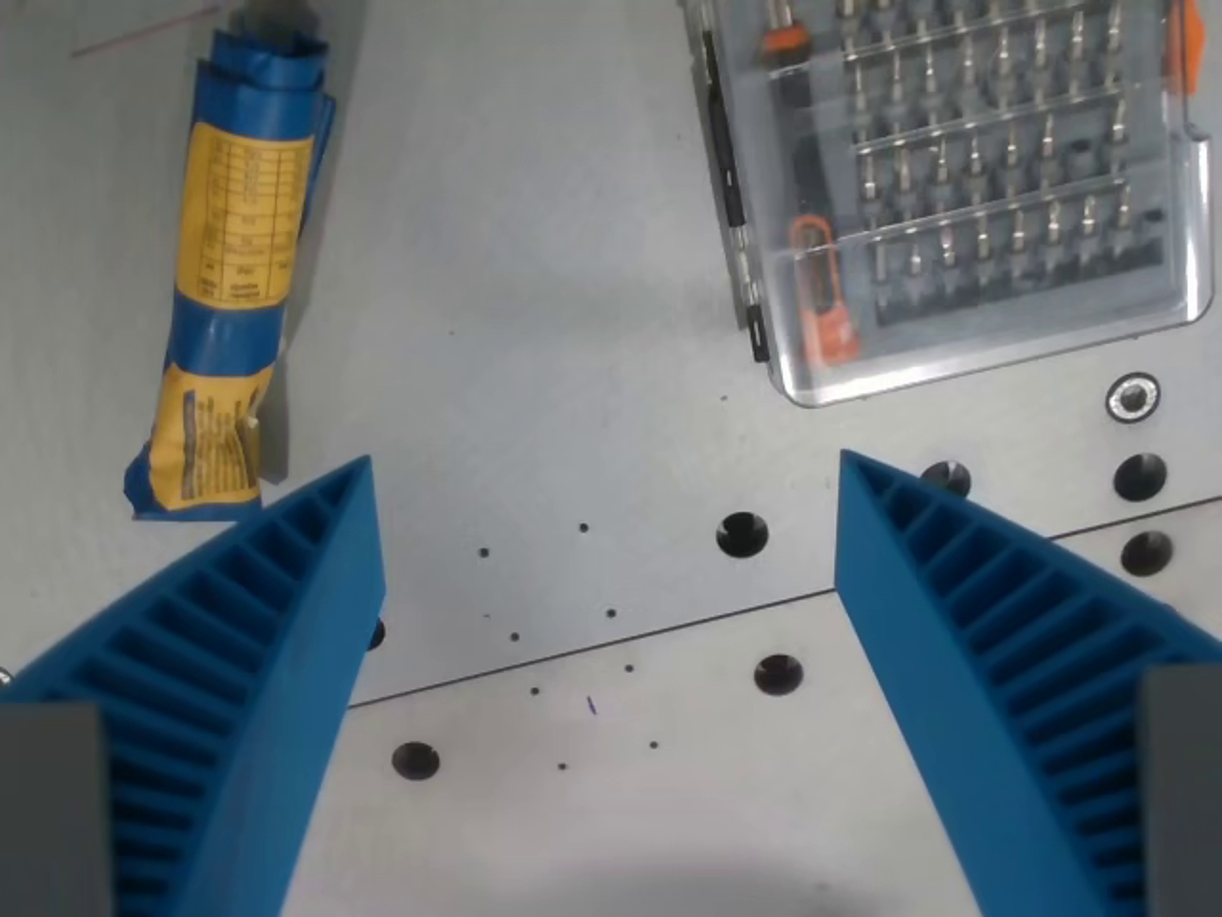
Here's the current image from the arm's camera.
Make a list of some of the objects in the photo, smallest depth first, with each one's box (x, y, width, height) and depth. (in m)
- blue yellow rolled packet: [124, 31, 210, 489], 0.307 m
- clear screwdriver bit case: [691, 0, 521, 407], 0.338 m

